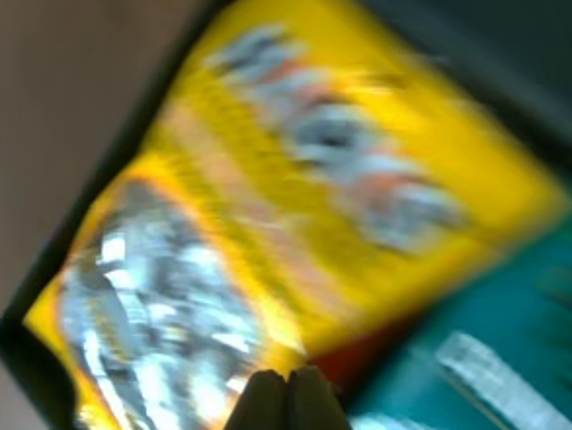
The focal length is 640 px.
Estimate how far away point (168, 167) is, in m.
0.194
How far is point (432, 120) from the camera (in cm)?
17.2
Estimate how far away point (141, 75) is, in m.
0.311
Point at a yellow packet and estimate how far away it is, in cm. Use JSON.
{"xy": [346, 186], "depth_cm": 17.3}
